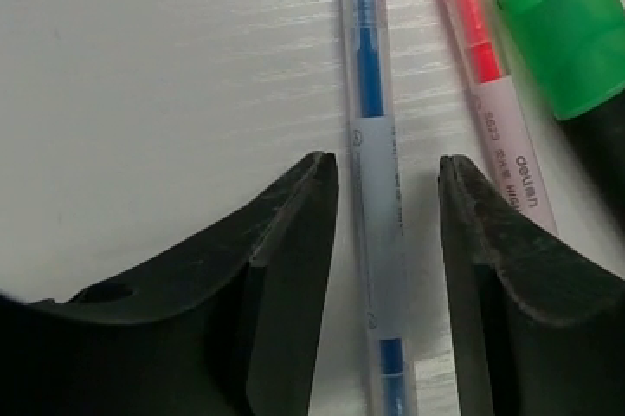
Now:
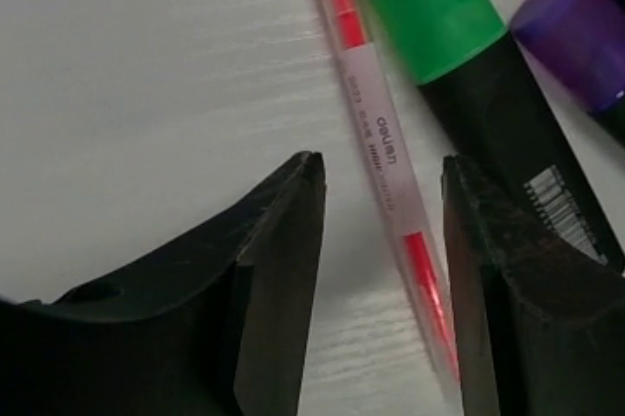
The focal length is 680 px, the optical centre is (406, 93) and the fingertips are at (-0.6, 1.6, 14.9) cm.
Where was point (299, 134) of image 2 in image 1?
[428, 174]
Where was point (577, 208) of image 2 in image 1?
out of view
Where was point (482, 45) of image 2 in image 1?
out of view
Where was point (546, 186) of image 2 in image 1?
out of view
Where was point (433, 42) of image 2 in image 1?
[576, 75]
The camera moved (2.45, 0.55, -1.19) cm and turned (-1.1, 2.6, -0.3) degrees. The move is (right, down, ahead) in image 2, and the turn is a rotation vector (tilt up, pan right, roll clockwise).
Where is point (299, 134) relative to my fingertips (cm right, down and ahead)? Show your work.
Same point in image 1: (428, 174)
Lens distortion: small
Without the rotation = (428, 174) rotated by (1.1, -2.6, 0.3) degrees = (397, 161)
Parallax in x = 397 - 299 = 98 px
Pixels from centre = 397 - 406 = -9 px
Depth = (focal length * move right - pixels from centre * move ahead) / parallax = (680 * 2.45 - (-9) * (-1.19)) / 98 = (1666 - 10.71) / 98 = 1655.29 / 98 = 16.9 cm
Right of the camera = (x - centre x) * depth / focal length = (299 - 406) * 16.9 / 680 = -2.7 cm
Down from the camera = (y - centre y) * depth / focal length = (134 - 93) * 16.9 / 680 = 1.0 cm
From the fingertips = (right, down, depth) - fingertips = (-2.7, 1.0, 16.9) - (-0.6, 1.6, 14.9) = (-2.1, -0.6, 2.0) cm
Between the fingers? no
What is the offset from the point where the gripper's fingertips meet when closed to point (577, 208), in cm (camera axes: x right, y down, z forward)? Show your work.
Same point in image 1: out of view, so can't triangulate
Depth ≈ 17.0 cm
Right of the camera = (x - centre x) * depth / focal length = (577 - 406) * 17.0 / 680 = 4.3 cm
Down from the camera = (y - centre y) * depth / focal length = (208 - 93) * 17.0 / 680 = 2.9 cm
From the fingertips = (right, down, depth) - fingertips = (4.3, 2.9, 17.0) - (-0.6, 1.6, 14.9) = (4.9, 1.3, 2.1) cm
Between the fingers? no
